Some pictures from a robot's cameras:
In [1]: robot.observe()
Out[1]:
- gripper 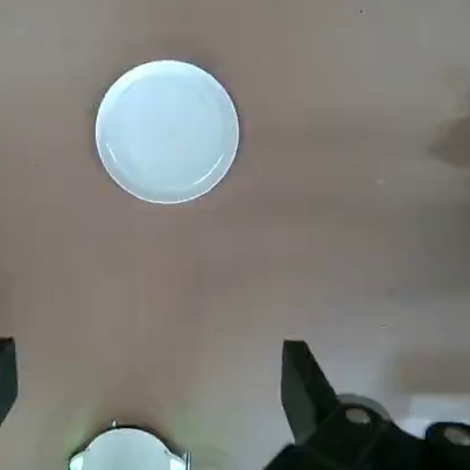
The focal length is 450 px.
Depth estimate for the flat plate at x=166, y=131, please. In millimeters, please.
592 mm
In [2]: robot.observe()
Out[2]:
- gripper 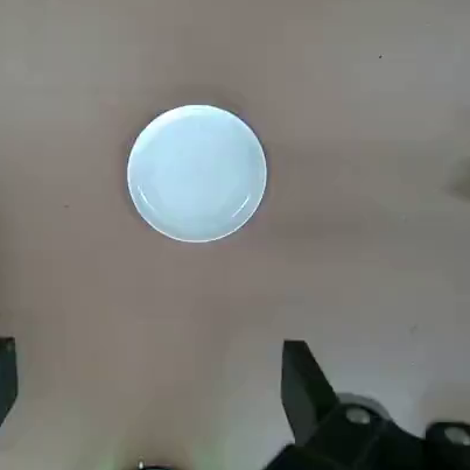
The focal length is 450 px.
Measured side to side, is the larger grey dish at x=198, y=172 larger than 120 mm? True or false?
True
